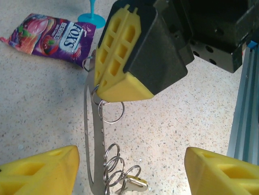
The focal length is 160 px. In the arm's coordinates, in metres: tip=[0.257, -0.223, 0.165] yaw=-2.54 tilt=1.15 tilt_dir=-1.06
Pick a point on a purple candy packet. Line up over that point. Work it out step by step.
Purple candy packet: pixel (48, 35)
Spot straight below the gripper: (109, 191)
Gap right in the image ≈ -0.155 m
Gap up in the image ≈ 0.265 m
Image right, in the arm's axes = (cos(yaw), sin(yaw)) = (cos(-2.54), sin(-2.54)) = (-0.824, -0.566)
Image up, in the arm's axes = (-sin(yaw), cos(yaw)) = (0.566, -0.824)
Move = gap right × image right + gap up × image up = -0.155 × (-0.824, -0.566) + 0.265 × (0.566, -0.824) = (0.278, -0.131) m
New position = tip + move = (0.257, -0.223) + (0.278, -0.131) = (0.535, -0.354) m
Distance to move = √(0.278² + (-0.131)²) = 0.307 m
Lined up already (within 0.02 m)? 0.307 ≥ 0.02, so no
